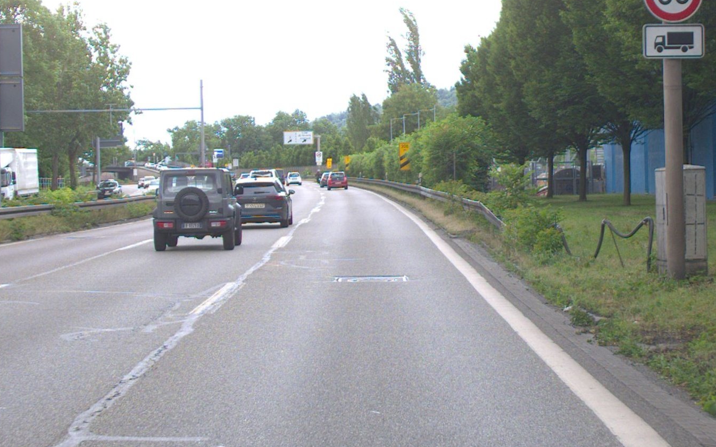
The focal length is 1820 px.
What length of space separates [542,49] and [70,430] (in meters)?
57.3

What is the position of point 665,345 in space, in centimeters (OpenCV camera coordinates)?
(275, 108, 1629)

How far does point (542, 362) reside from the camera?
15163 mm

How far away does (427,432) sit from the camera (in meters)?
11.0

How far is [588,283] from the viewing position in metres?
23.9

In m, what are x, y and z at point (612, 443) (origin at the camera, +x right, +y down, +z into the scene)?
(1.48, 1.27, 10.59)

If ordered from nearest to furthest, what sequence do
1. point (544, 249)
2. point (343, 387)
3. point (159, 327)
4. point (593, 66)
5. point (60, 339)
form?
1. point (343, 387)
2. point (60, 339)
3. point (159, 327)
4. point (544, 249)
5. point (593, 66)

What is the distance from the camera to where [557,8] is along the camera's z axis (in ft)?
216

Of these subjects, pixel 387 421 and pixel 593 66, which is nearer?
pixel 387 421

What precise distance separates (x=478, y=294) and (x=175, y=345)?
25.6ft

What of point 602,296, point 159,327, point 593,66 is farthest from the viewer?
point 593,66

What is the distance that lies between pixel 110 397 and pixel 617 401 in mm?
3501

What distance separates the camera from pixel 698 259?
22356mm

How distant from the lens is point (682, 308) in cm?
1924

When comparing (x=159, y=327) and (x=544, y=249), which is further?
(x=544, y=249)

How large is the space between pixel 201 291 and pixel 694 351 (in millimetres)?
10497

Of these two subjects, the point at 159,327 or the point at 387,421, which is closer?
the point at 387,421

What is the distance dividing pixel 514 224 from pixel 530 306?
15.4 metres

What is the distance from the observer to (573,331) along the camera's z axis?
18.2 m

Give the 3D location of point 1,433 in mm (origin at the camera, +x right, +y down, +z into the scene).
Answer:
(-2107, 1236, 10802)

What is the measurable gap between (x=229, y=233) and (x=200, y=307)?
1506cm

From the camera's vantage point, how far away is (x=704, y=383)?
44.0 ft

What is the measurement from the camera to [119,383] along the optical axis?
13484mm
